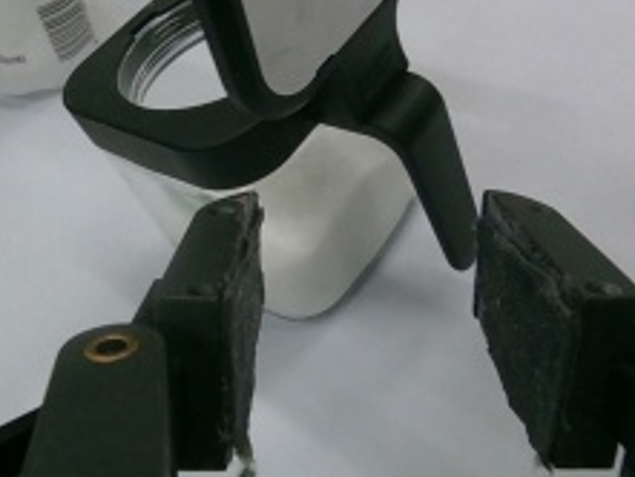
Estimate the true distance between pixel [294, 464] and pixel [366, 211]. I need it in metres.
approx 0.07 metres
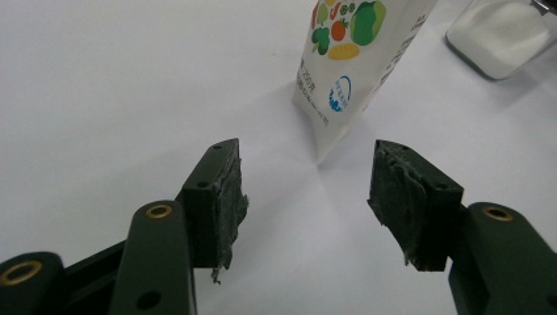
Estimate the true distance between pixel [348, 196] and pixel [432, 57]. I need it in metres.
approx 0.18 metres
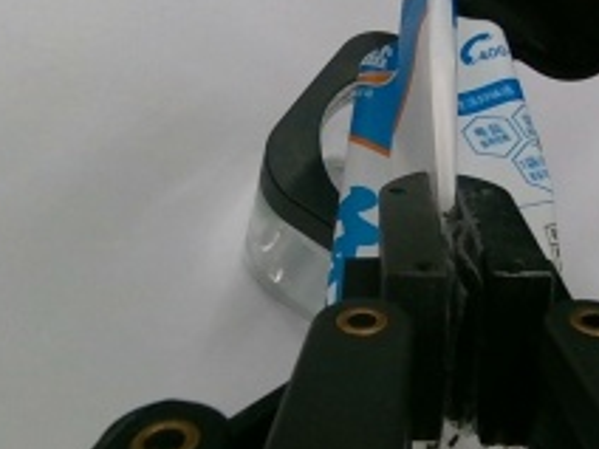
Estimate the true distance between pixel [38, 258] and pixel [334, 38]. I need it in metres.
approx 0.16 metres
